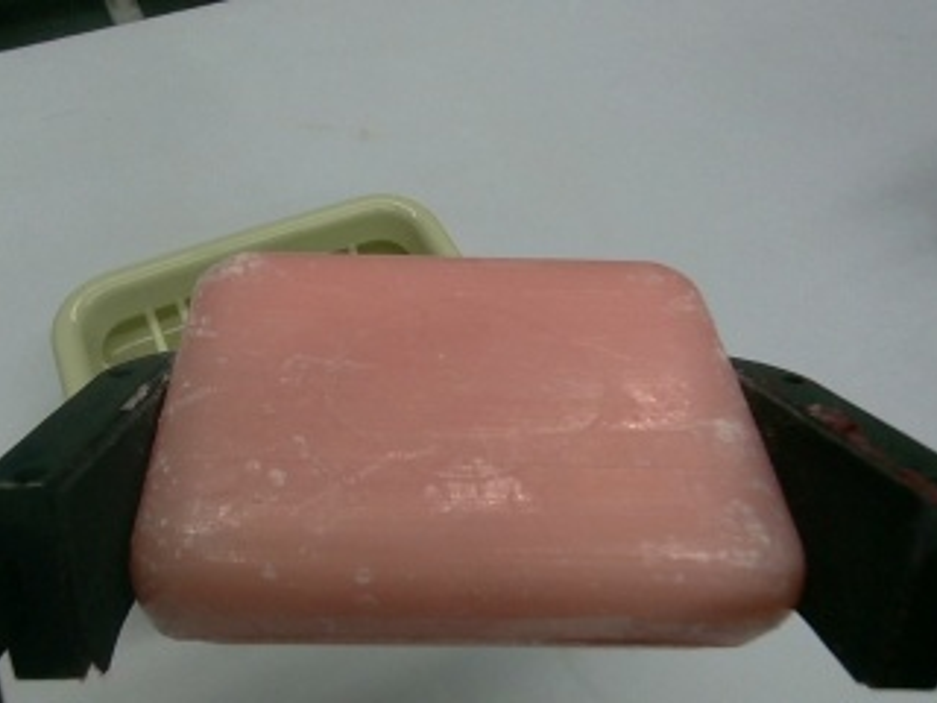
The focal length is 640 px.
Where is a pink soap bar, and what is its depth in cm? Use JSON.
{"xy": [461, 467], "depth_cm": 7.0}
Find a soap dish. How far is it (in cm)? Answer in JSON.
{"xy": [118, 317], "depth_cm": 19.2}
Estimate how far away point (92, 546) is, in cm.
6.5
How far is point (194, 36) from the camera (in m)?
0.308
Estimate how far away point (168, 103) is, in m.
0.280
